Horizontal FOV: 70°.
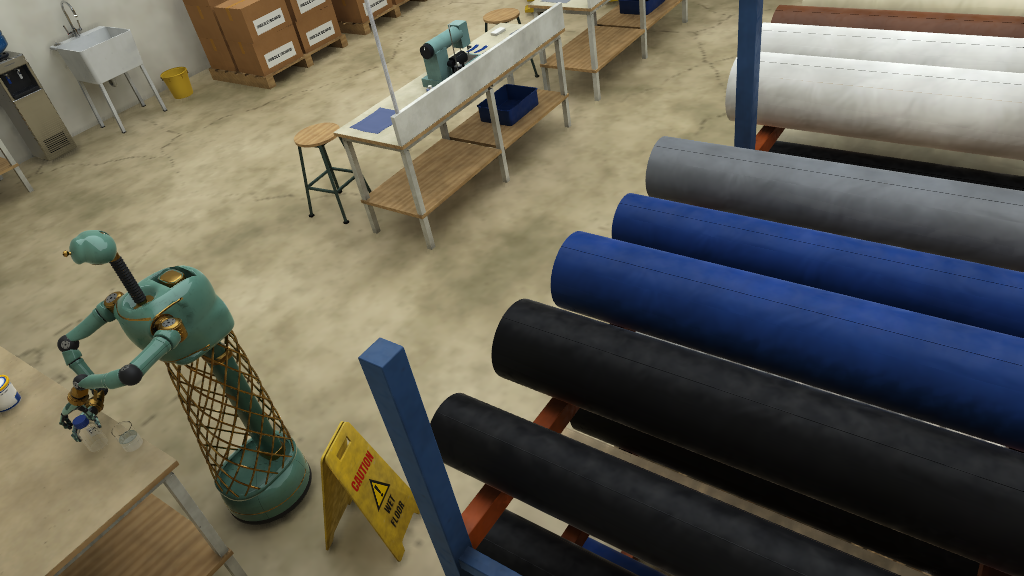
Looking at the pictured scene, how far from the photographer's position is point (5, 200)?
6602 mm

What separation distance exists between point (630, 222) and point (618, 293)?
0.38 meters

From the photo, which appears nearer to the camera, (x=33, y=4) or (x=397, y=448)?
(x=397, y=448)

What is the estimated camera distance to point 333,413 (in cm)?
386.2

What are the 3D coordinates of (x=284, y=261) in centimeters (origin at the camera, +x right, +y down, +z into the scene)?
(-158.1, -18.4, 508.4)

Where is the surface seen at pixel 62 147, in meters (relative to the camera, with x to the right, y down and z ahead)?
(-4.404, -1.377, 7.167)

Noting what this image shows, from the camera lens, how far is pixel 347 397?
12.922 ft

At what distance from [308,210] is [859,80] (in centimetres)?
411.0

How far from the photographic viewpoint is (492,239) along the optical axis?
192.51 inches

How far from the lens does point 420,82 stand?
16.777 ft

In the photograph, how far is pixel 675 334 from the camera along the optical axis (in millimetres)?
1920

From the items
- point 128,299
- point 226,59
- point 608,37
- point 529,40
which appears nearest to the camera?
point 128,299

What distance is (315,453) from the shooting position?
3664mm

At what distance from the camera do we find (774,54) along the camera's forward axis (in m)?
2.76

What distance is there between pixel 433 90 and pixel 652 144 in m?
1.88

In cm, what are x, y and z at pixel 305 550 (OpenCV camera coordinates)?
(-91.3, 116.0, 323.2)

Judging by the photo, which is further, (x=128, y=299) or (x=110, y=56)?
(x=110, y=56)

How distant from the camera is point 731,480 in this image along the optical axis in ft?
6.99

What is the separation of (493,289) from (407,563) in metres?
1.82

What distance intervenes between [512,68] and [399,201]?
1.23 m

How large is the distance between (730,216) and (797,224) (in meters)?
0.28

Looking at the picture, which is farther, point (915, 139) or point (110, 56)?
point (110, 56)

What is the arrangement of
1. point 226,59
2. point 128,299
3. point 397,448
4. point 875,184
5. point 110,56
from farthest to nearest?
point 226,59 > point 110,56 > point 128,299 > point 875,184 > point 397,448
